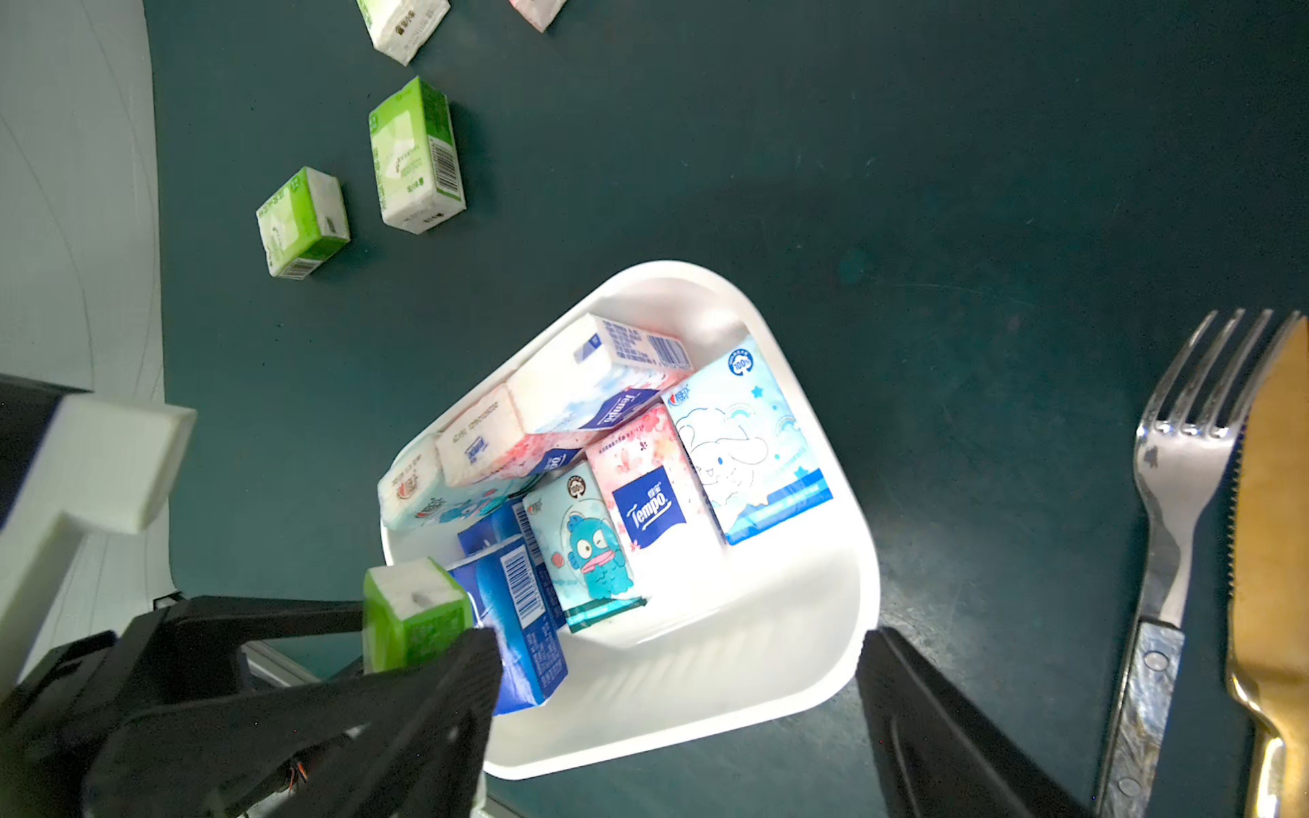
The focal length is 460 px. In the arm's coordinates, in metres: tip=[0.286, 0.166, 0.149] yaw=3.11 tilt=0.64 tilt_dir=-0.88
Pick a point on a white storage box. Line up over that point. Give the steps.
White storage box: pixel (679, 671)
Where the gripper would land: (794, 527)
Offset right in the image ≈ -0.055 m
Offset up in the image ≈ -0.072 m
Image right, in the arm's axes = (cos(yaw), sin(yaw)) = (cos(3.11), sin(3.11)) = (-1.000, 0.032)
Image up, in the arm's axes = (-sin(yaw), cos(yaw)) = (-0.032, -1.000)
Move = offset right × image right + offset up × image up = -0.055 × (-1.000, 0.032) + (-0.072) × (-0.032, -1.000) = (0.057, 0.070) m
Target = tip + move = (0.286, 0.166) + (0.057, 0.070) = (0.343, 0.236) m
Distance to move = √(0.057² + 0.070²) = 0.090 m
Lined up before the move (within 0.02 m)? 0.090 ≥ 0.02, so no
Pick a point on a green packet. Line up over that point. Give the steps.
Green packet: pixel (302, 214)
Where the gripper would land: (794, 527)
Offset right in the image ≈ -0.372 m
Offset up in the image ≈ 0.187 m
Image right, in the arm's axes = (cos(yaw), sin(yaw)) = (cos(3.11), sin(3.11)) = (-1.000, 0.032)
Image up, in the arm's axes = (-sin(yaw), cos(yaw)) = (-0.032, -1.000)
Move = offset right × image right + offset up × image up = -0.372 × (-1.000, 0.032) + 0.187 × (-0.032, -1.000) = (0.366, -0.199) m
Target = tip + move = (0.286, 0.166) + (0.366, -0.199) = (0.652, -0.033) m
Distance to move = √(0.366² + (-0.199)²) = 0.417 m
Lined up before the move (within 0.02 m)? 0.417 ≥ 0.02, so no
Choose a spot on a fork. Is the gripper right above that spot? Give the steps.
Fork: pixel (1183, 452)
Where the gripper would land: (794, 527)
Offset right in the image ≈ 0.132 m
Offset up in the image ≈ 0.036 m
Image right, in the arm's axes = (cos(yaw), sin(yaw)) = (cos(3.11), sin(3.11)) = (-1.000, 0.032)
Image up, in the arm's axes = (-sin(yaw), cos(yaw)) = (-0.032, -1.000)
Move = offset right × image right + offset up × image up = 0.132 × (-1.000, 0.032) + 0.036 × (-0.032, -1.000) = (-0.133, -0.032) m
Target = tip + move = (0.286, 0.166) + (-0.133, -0.032) = (0.153, 0.134) m
Distance to move = √((-0.133)² + (-0.032)²) = 0.137 m
Lined up (within 0.02 m)? 0.137 ≥ 0.02, so no
